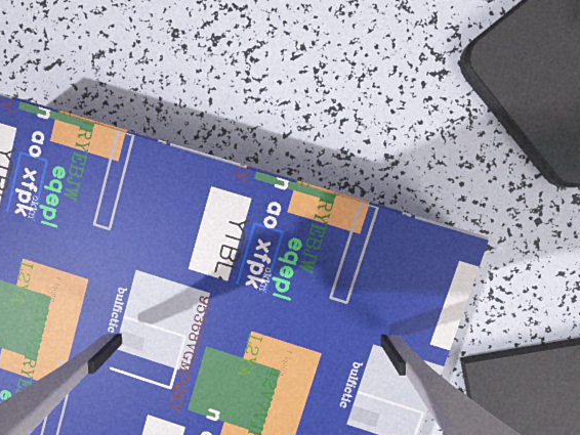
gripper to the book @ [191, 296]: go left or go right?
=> left
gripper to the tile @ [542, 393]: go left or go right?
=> right
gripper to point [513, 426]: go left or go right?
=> right
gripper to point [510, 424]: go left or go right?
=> right
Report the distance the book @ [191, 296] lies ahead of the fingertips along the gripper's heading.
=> about 1.0 cm
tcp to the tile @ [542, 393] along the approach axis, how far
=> about 2.9 cm
